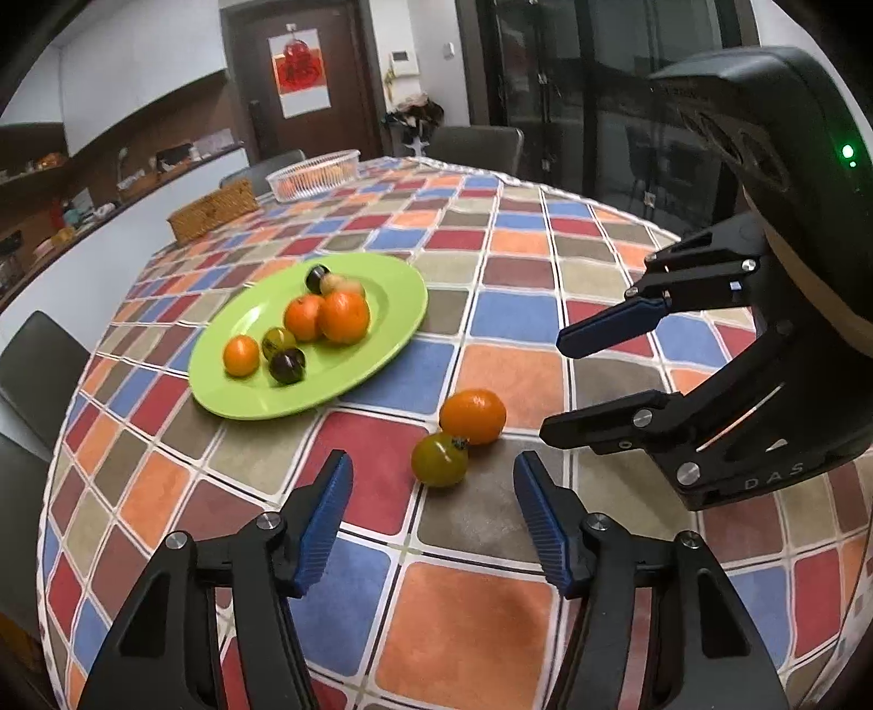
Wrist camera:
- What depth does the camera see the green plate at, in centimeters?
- 21.9 centimeters
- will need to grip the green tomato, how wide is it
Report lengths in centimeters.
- 2.7 centimeters
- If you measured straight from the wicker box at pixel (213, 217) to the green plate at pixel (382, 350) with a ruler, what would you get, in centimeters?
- 81.8 centimeters
